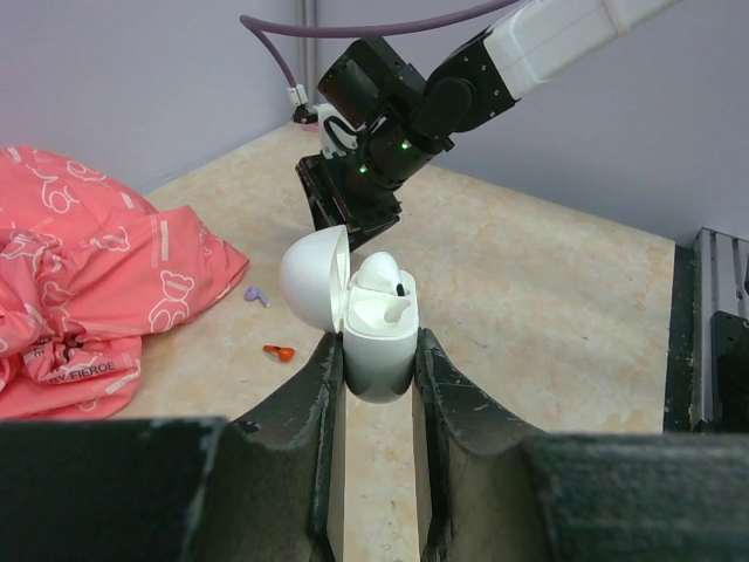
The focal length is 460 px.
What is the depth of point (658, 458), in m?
0.033
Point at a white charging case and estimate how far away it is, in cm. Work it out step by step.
Pixel: (376, 321)
Endpoints: (309, 235), (411, 374)
Apparent span = √((411 - 309)² + (374 - 235)²) = 172 px
Physical span ≈ 4.6 cm
Depth = focal length × physical span / apparent span = 460 × 4.6 / 172 = 12.3 cm
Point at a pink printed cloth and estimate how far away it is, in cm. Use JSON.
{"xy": [102, 269], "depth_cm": 42.3}
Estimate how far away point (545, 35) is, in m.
0.319
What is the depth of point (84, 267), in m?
0.413
